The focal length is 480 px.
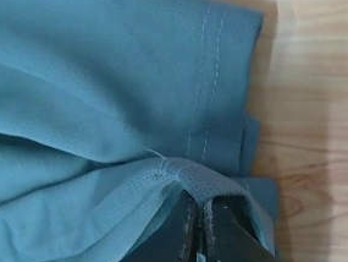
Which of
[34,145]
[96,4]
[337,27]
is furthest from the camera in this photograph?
[34,145]

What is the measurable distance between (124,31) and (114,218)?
8.1 centimetres

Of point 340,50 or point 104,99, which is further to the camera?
point 104,99

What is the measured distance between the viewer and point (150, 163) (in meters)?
0.195

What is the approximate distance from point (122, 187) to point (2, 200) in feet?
0.249

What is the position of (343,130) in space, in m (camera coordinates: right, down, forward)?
(0.065, 0.000, 0.176)

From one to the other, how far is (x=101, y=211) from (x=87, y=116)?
4.2 centimetres

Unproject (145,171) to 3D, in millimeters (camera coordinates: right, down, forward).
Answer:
(-11, 17, 193)

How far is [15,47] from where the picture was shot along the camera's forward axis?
0.206m

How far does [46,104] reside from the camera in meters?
0.212

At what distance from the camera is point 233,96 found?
0.182 metres

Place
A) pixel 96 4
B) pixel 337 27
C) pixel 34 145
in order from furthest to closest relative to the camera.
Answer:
pixel 34 145, pixel 96 4, pixel 337 27

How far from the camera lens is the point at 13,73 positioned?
215mm

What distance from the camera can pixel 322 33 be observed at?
0.166 m

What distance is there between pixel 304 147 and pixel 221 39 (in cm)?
5.3

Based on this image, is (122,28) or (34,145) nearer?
(122,28)

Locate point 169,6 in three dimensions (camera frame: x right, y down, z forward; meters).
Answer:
(-0.002, -0.046, 0.178)

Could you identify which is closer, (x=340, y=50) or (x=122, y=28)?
(x=340, y=50)

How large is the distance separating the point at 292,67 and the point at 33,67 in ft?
0.355

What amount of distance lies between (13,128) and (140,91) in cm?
6.4

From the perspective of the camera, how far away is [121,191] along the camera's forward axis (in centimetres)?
20.3

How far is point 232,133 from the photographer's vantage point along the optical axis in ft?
0.615

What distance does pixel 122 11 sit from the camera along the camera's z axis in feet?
0.610
